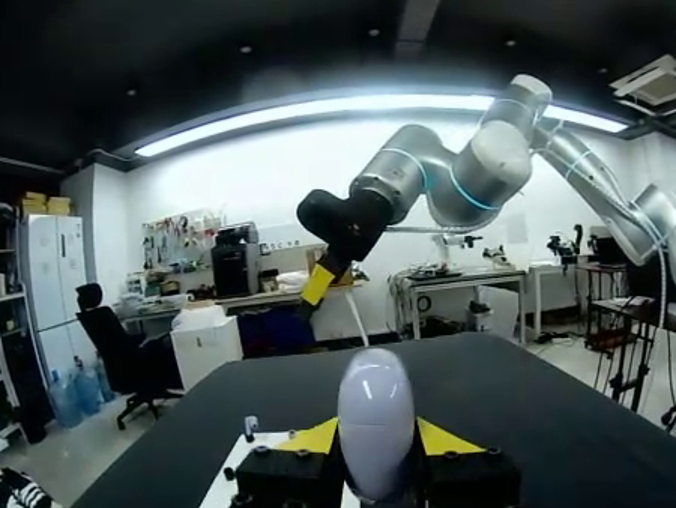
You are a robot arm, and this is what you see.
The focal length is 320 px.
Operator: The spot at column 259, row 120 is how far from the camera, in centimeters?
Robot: approximately 294.1 cm
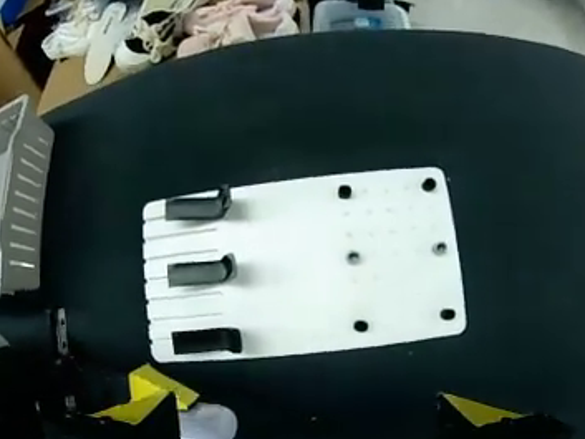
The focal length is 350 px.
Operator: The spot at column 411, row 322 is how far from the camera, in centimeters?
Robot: approximately 28.6 cm
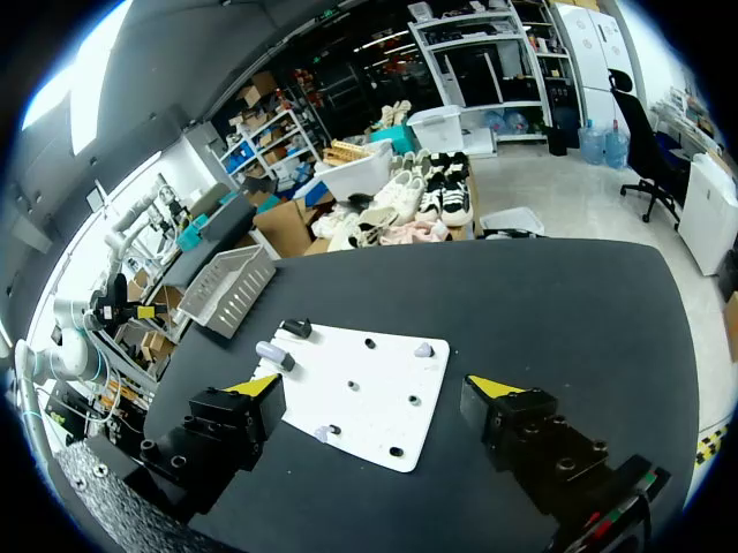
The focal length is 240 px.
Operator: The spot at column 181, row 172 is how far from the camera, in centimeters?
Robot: approximately 321.6 cm
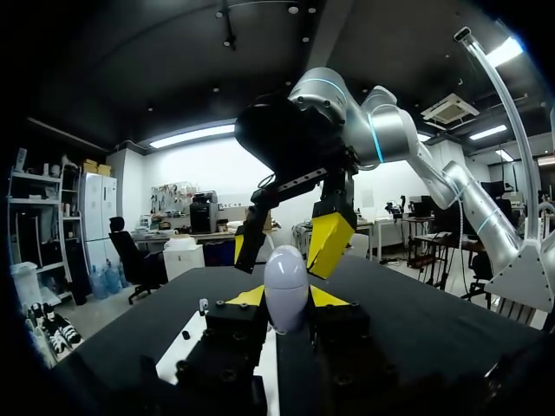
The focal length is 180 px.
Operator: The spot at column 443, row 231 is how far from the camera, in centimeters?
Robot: approximately 82.5 cm
